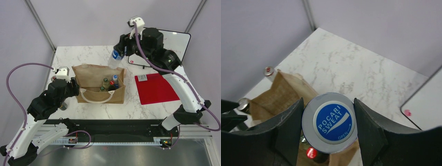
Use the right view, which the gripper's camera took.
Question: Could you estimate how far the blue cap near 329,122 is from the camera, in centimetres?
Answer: Depth: 12.7 centimetres.

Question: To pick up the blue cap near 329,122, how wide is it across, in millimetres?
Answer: Maybe 52 millimetres.

